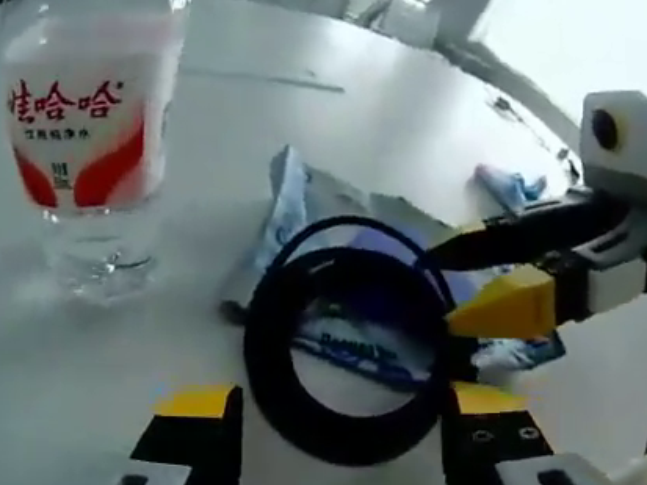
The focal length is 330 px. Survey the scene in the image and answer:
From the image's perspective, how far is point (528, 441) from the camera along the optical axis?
0.07 meters

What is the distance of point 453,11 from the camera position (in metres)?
2.17

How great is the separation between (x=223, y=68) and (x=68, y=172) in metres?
0.32

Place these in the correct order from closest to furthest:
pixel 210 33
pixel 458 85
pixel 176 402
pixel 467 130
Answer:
1. pixel 176 402
2. pixel 210 33
3. pixel 467 130
4. pixel 458 85

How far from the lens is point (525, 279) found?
0.10m

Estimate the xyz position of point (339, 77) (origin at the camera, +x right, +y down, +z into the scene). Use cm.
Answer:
(2.1, -23.6, 43.4)

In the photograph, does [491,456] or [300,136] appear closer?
[491,456]

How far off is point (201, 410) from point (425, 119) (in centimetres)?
46.8

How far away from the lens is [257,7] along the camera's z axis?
646mm

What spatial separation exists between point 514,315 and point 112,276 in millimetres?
171

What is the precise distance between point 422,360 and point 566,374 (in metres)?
0.16

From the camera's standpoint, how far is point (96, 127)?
6.5 cm

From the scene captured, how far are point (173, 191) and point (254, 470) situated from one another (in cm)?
15.6

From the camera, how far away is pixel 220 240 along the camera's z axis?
0.17 m

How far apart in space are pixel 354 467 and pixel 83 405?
116mm

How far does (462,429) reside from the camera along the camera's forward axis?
7.8 cm

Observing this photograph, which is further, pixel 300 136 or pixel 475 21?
pixel 475 21

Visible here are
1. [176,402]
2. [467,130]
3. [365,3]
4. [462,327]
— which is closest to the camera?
[176,402]

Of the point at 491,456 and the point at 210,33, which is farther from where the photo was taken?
the point at 210,33

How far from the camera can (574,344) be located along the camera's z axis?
0.24 metres

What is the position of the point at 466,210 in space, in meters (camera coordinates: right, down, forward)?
(0.140, -0.032, 0.306)

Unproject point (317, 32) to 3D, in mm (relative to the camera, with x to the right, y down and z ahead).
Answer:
(-16, -458, 620)

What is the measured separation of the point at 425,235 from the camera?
0.747 ft
